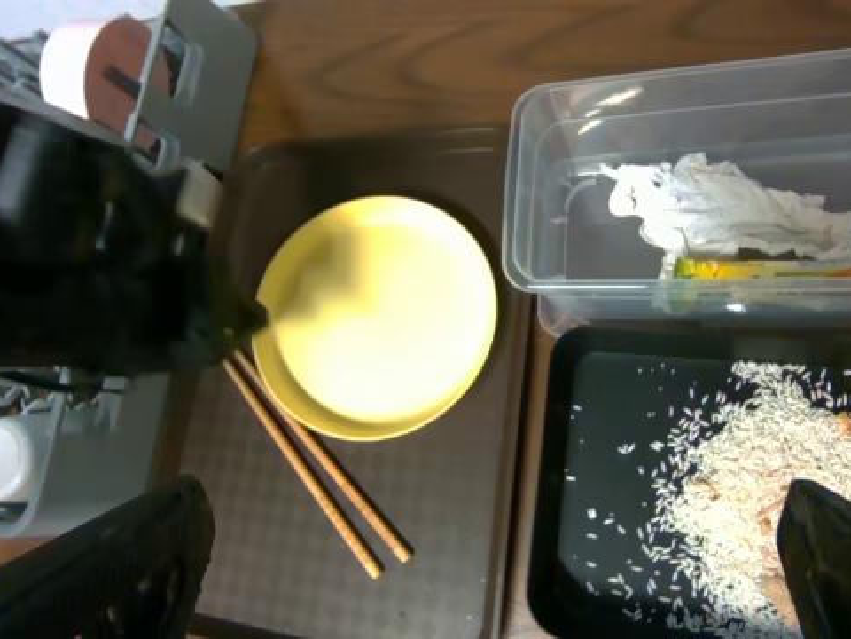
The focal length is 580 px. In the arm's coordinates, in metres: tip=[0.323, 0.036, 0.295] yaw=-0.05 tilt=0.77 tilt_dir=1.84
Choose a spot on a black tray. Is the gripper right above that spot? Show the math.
Black tray: at (605, 398)
Going straight down, the gripper lands at: (624, 503)
Error right in the picture ≈ -0.008 m
Error up in the picture ≈ 0.068 m
Picture right, in the arm's axes = (cos(yaw), sin(yaw)) = (cos(-0.05), sin(-0.05)) = (0.999, -0.050)
Picture up, in the arm's axes = (-sin(yaw), cos(yaw)) = (0.050, 0.999)
Move = error right · picture right + error up · picture up = -0.008 · (0.999, -0.050) + 0.068 · (0.050, 0.999) = (-0.005, 0.068) m
Target = tip + move = (0.323, 0.036) + (-0.005, 0.068) = (0.318, 0.104) m
Length of the move = √((-0.005)² + 0.068²) = 0.068 m
Lined up (within 0.02 m)? 0.068 ≥ 0.02, so no
